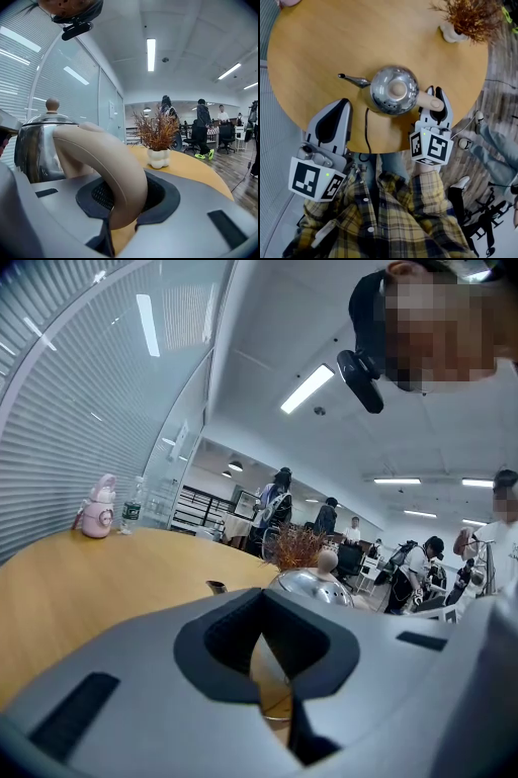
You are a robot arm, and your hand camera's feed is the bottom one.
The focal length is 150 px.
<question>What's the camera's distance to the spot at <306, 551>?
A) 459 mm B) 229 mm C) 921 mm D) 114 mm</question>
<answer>A</answer>
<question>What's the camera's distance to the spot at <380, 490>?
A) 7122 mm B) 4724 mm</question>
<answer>B</answer>
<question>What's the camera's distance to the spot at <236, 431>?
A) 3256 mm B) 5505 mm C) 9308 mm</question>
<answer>A</answer>
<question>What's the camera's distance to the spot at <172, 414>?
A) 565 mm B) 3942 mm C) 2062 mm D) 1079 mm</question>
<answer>D</answer>
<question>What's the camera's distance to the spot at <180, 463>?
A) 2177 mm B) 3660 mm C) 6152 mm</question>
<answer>A</answer>
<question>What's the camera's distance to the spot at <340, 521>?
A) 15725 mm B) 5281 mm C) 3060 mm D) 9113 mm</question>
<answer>B</answer>
